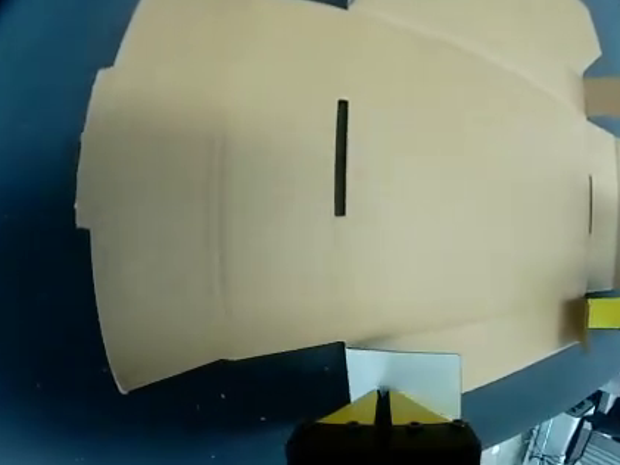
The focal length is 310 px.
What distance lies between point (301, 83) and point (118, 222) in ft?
0.27

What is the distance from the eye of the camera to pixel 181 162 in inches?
3.93

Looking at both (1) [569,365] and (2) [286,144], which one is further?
(1) [569,365]

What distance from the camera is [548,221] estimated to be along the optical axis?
0.14 meters

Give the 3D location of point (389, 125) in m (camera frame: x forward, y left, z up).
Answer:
(0.120, -0.030, 0.045)

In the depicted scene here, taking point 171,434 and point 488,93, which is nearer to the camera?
point 171,434

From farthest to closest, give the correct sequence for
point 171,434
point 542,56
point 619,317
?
point 542,56 > point 619,317 > point 171,434

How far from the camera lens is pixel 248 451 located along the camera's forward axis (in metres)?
0.10

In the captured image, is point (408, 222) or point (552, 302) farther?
point (552, 302)

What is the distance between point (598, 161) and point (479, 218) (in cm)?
15.9

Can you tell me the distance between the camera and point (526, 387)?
139 millimetres

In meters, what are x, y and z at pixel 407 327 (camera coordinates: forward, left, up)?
(0.119, -0.040, -0.039)

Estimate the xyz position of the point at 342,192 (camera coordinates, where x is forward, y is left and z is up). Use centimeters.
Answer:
(11.4, -1.2, 1.5)

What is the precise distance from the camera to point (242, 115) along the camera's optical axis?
0.347 ft

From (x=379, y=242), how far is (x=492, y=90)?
0.11m

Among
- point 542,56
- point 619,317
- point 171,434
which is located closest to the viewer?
point 171,434

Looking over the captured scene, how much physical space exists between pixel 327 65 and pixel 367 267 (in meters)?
0.08

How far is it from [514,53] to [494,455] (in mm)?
1733

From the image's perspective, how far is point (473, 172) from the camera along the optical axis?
0.424 feet

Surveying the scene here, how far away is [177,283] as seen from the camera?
99 millimetres

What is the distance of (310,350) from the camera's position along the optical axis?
110mm

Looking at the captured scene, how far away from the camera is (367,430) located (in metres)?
0.07

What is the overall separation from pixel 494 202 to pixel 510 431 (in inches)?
5.83
